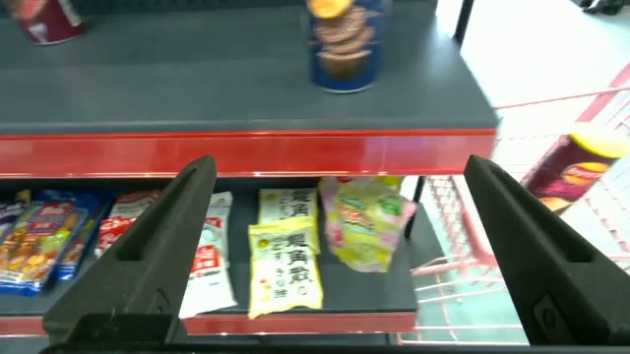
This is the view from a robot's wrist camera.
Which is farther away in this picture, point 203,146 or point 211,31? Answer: point 211,31
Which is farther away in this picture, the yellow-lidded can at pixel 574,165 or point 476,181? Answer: yellow-lidded can at pixel 574,165
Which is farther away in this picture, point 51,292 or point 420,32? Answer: point 51,292
